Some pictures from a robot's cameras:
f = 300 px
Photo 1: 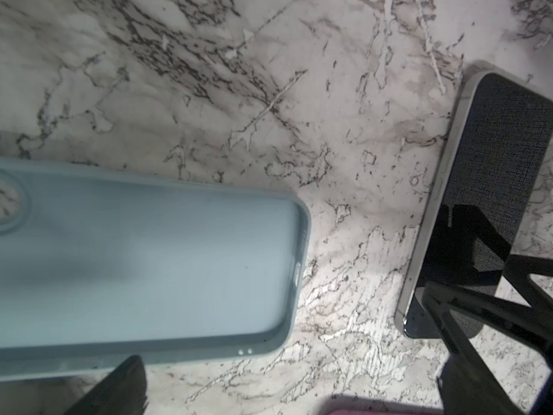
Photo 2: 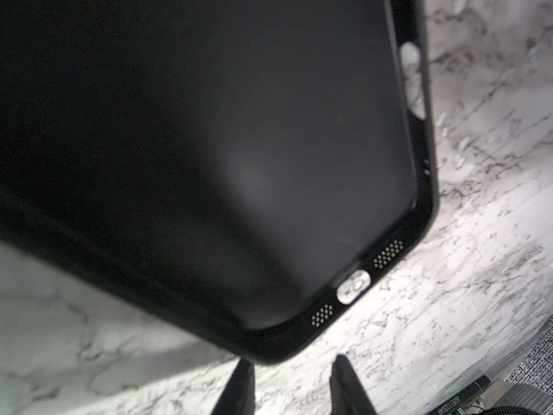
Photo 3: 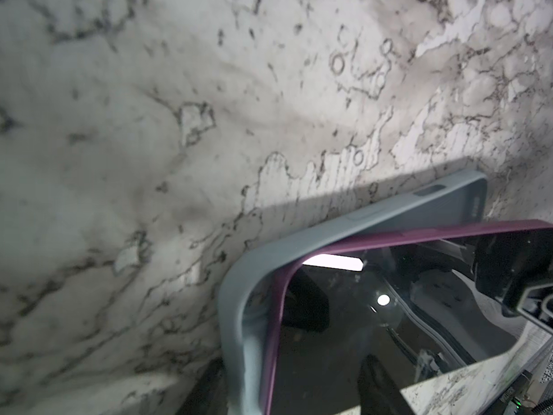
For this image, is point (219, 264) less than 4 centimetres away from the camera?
no
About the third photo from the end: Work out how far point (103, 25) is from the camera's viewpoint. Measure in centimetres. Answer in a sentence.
Its depth is about 11 centimetres.
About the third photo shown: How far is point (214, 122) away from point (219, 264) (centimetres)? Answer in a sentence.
It's about 4 centimetres.
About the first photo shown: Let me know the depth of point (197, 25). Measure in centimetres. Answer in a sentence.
Point (197, 25) sits about 12 centimetres away.
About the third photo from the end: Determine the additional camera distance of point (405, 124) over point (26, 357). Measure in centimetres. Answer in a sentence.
The gap is 3 centimetres.
